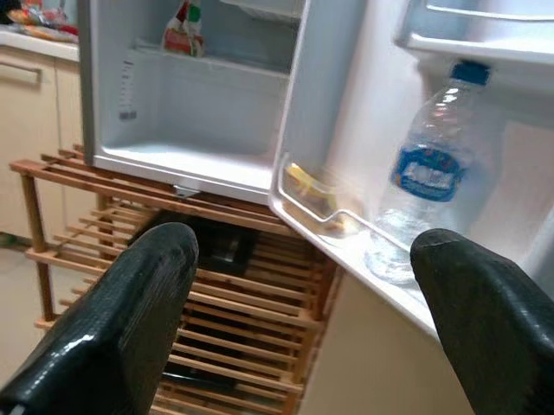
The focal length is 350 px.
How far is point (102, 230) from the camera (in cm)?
80.6
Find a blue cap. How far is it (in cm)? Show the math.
Pixel: (473, 73)
Edges: (454, 68), (488, 76)
Size in pixels = √((488 - 454)² + (76 - 68)²) = 35 px
Real size ≈ 2.6 cm
Distance from the camera = focal length × real size / size in pixels = 350 × 2.6 / 35 = 26.0 cm
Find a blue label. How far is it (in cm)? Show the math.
Pixel: (428, 173)
Edges: (398, 160), (458, 185)
Size in pixels = √((458 - 398)² + (185 - 160)²) = 65 px
Real size ≈ 5.3 cm
Distance from the camera = focal length × real size / size in pixels = 350 × 5.3 / 65 = 28.5 cm
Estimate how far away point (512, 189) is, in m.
0.279
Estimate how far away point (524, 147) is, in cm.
26.9
